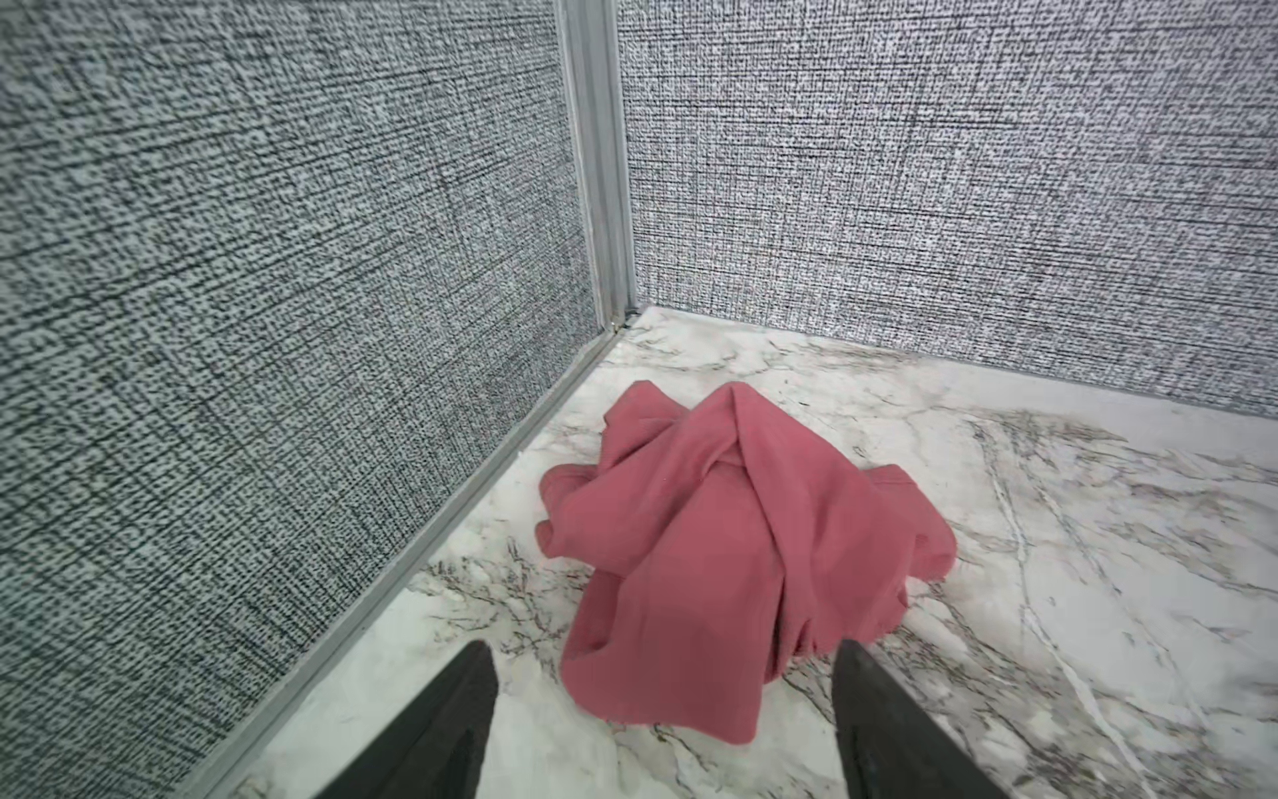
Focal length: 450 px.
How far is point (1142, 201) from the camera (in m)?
0.343
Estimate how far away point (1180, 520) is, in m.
0.290
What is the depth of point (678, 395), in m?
0.406
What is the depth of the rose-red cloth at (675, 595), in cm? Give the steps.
Physical size ≈ 18.3 cm
Opposite edges: (575, 700), (825, 441)
Size in the image = √((825 − 575)² + (700 − 441)²) = 360 px
Distance from the camera = focal length × physical size ÷ size in the image = 450 × 18.3 ÷ 360 = 22.9 cm
